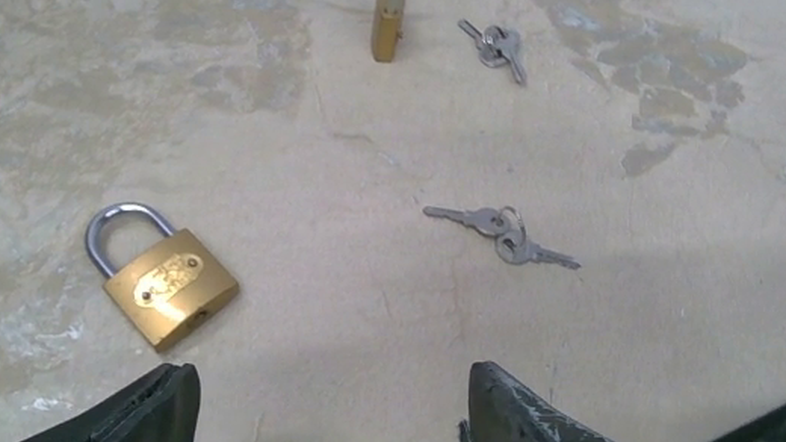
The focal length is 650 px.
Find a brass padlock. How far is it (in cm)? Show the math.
Location: (174, 285)
Endpoints: (113, 300), (191, 233)
Size in pixels = sqrt((191 - 113)^2 + (300 - 233)^2) = 103 px
Physical size: about 3.6 cm
Depth = focal length * physical size / size in pixels = 650 * 3.6 / 103 = 22.7 cm
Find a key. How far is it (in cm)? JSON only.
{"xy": [481, 218], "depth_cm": 26.6}
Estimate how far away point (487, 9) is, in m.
0.331
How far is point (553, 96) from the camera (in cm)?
30.6
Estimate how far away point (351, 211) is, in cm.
26.4
